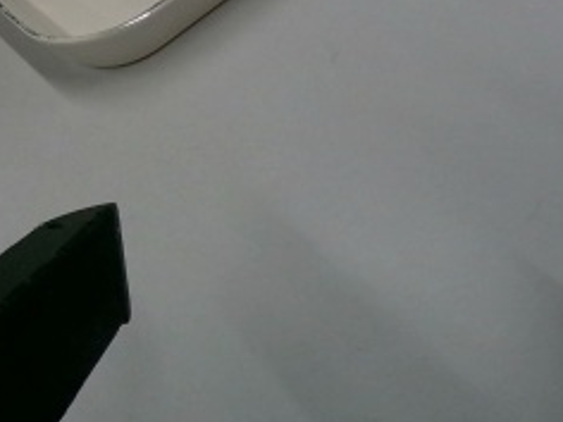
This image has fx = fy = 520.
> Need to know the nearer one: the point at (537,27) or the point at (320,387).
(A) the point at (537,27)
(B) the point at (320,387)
B
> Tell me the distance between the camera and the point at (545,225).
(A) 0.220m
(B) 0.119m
B
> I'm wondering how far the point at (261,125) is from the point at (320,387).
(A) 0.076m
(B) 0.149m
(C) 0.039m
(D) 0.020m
A
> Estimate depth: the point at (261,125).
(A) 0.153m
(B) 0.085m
A
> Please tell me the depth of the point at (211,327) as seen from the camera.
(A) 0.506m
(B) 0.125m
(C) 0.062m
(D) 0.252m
B
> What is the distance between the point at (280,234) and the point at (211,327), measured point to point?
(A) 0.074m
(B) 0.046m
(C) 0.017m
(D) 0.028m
D
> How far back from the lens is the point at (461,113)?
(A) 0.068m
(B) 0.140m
B
